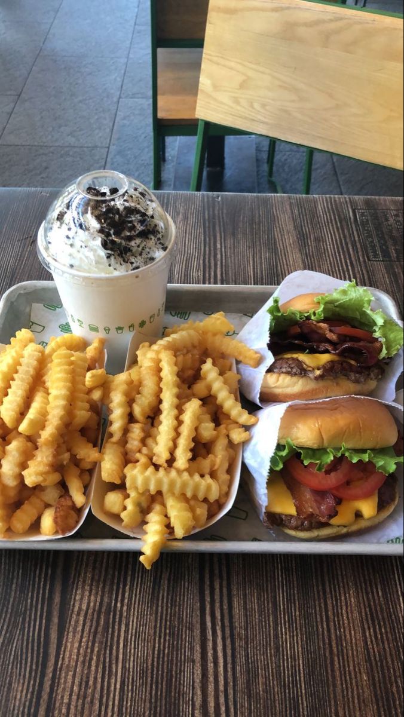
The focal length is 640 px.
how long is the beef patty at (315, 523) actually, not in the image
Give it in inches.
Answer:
4.0
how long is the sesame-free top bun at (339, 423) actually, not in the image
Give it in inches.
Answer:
3.5
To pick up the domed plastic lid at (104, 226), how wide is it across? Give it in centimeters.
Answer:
9.6
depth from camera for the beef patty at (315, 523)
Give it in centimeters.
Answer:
48.3
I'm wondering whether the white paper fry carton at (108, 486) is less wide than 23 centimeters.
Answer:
yes
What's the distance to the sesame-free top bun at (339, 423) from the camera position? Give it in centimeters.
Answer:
48.8
